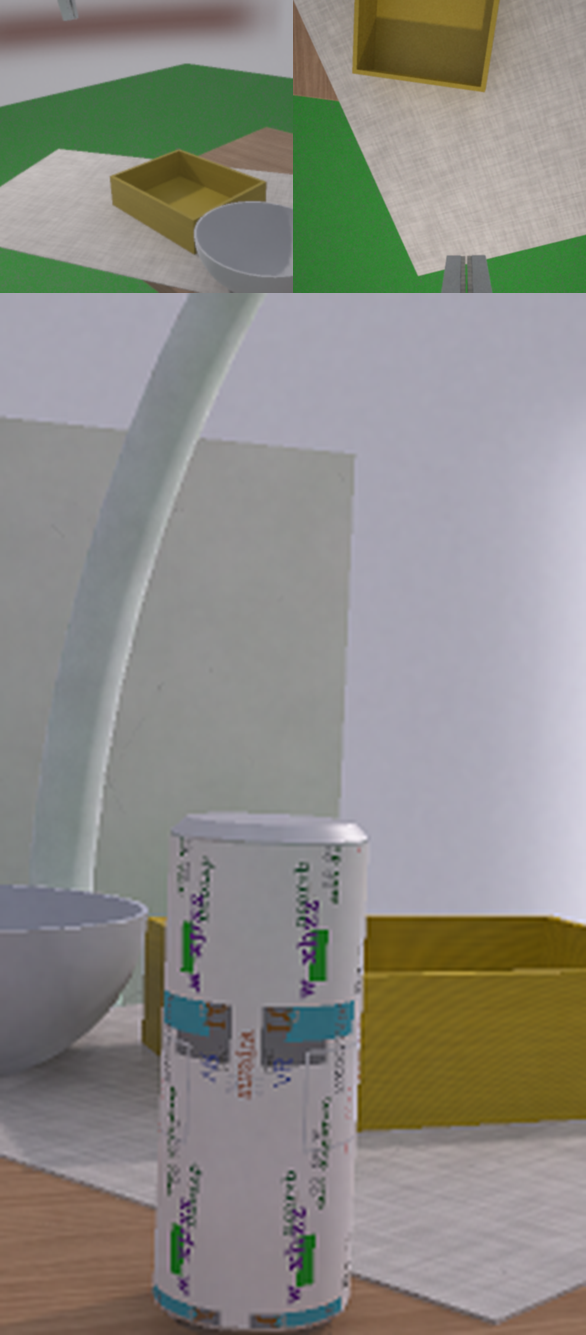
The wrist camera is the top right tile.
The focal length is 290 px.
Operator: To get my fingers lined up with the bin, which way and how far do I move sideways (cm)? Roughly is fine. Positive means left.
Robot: 6
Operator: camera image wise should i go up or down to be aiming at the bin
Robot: up
